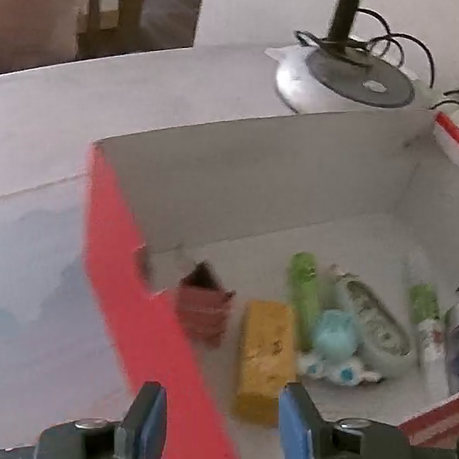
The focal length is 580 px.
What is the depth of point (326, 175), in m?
0.429
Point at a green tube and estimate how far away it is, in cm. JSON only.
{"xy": [304, 292], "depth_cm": 39.2}
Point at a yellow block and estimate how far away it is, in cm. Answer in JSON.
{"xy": [266, 361], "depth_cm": 33.1}
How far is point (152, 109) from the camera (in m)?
0.539
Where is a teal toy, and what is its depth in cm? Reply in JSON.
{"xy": [333, 338], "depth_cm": 34.5}
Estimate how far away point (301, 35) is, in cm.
64.1
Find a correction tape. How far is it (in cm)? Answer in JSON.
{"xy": [375, 323], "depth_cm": 38.1}
